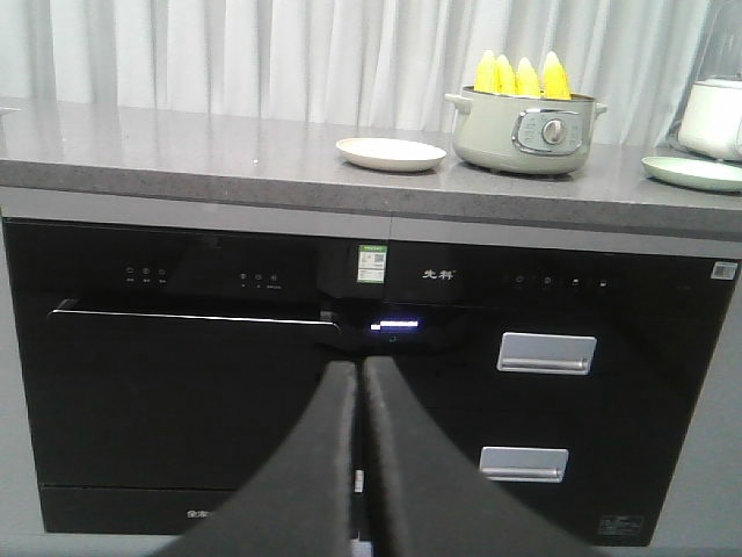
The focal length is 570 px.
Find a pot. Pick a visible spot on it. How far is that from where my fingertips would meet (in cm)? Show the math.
Where the fingertips would meet: pixel (359, 397), depth ≈ 12.0 cm
Pot: pixel (503, 132), depth ≈ 97.3 cm
Forward = object depth - fingertip depth = 97.3 - 12.0 = 85.3 cm
Right of the fingertips ≈ 24.6 cm
Down from the fingertips ≈ -23.5 cm
Straight-line distance = √(forward² + right² + down²) = √(85.3² + 24.6² + (-23.5)²) = 91.8 cm
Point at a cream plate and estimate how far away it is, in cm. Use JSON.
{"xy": [689, 173], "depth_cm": 100.2}
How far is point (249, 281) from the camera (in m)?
0.93
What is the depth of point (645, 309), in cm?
98.0
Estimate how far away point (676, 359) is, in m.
1.02
